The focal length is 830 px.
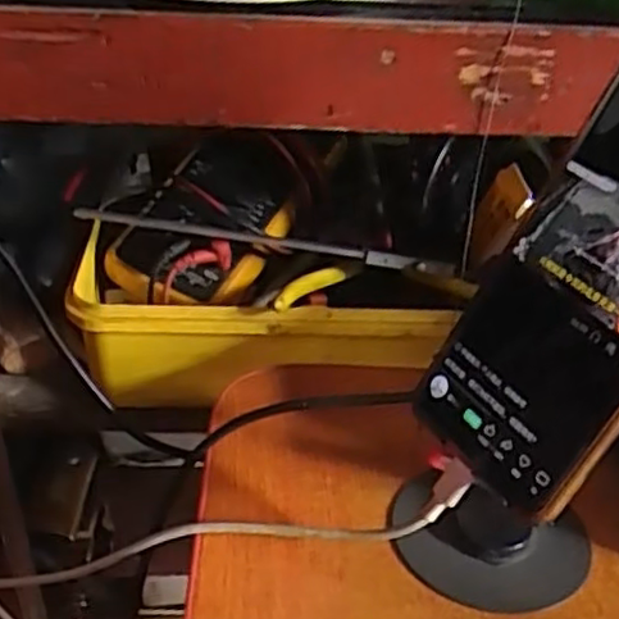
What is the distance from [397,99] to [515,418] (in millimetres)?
160

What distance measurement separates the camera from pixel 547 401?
289mm

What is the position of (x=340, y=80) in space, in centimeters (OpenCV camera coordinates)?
(1.3, -10.0, 37.3)

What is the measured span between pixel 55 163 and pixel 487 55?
0.37 meters

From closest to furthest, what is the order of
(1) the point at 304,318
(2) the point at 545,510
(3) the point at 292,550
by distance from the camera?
(2) the point at 545,510, (3) the point at 292,550, (1) the point at 304,318

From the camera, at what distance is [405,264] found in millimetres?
499

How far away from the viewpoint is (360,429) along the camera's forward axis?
0.40 m

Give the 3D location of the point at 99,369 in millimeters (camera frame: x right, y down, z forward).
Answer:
(-123, 36, 483)

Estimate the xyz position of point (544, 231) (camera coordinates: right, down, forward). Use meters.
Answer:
(0.084, -0.028, 0.305)

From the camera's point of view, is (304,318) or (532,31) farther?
(304,318)

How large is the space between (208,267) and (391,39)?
0.19 meters

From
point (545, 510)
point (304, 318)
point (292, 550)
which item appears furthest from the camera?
point (304, 318)

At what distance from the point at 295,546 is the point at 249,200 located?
266 mm

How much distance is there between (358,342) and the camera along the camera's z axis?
0.48 meters

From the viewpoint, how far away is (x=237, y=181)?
21.32 inches

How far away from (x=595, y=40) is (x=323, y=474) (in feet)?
0.74

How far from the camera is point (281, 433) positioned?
398 mm

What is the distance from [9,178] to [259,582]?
0.44 metres

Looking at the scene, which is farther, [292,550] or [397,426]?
[397,426]

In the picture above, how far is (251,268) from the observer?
526 millimetres

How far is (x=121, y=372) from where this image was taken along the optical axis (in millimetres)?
481

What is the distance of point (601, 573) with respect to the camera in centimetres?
33.7

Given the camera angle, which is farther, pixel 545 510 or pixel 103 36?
pixel 103 36
